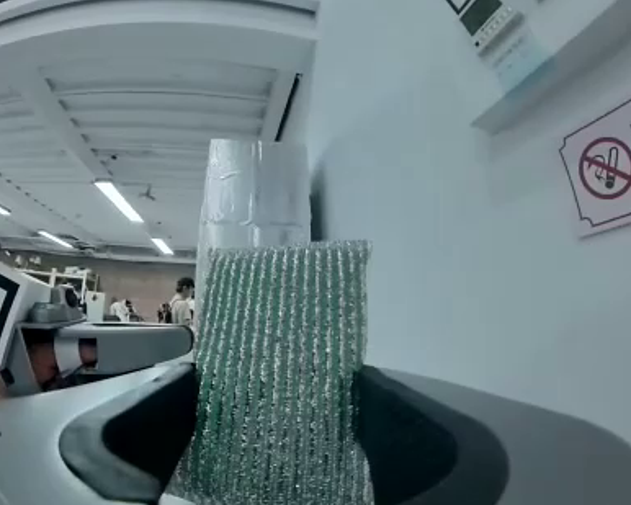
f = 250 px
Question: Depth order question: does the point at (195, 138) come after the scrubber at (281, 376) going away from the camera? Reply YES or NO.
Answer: YES.

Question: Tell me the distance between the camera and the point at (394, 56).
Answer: About 501 mm.

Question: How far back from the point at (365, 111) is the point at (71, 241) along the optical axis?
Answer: Just about 3237 mm.

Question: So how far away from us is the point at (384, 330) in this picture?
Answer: 515 mm, roughly.

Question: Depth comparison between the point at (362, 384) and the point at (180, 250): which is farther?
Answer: That would be the point at (180, 250).

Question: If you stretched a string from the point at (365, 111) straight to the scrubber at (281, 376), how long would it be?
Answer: 729 mm

